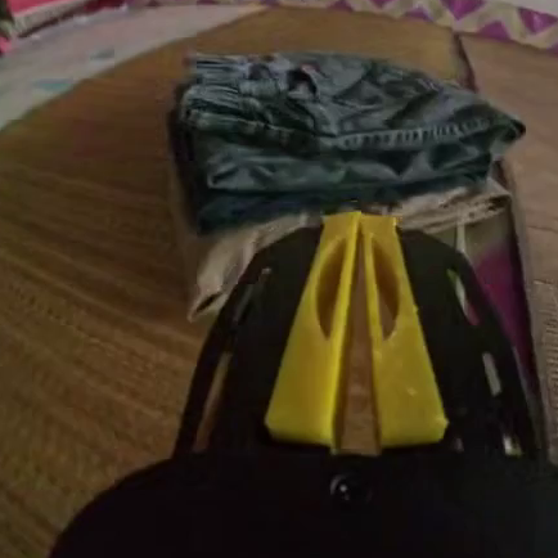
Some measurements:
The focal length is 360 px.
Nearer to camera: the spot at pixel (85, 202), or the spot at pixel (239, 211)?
the spot at pixel (239, 211)
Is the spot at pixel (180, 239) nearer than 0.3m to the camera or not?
no
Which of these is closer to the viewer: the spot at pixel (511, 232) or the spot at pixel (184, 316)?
the spot at pixel (184, 316)
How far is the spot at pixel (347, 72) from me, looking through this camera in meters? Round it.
0.54m
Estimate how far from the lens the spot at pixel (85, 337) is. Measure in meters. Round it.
0.41m
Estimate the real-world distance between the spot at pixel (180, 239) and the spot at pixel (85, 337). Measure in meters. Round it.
0.17m
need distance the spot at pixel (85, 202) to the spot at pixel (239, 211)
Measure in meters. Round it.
0.34m
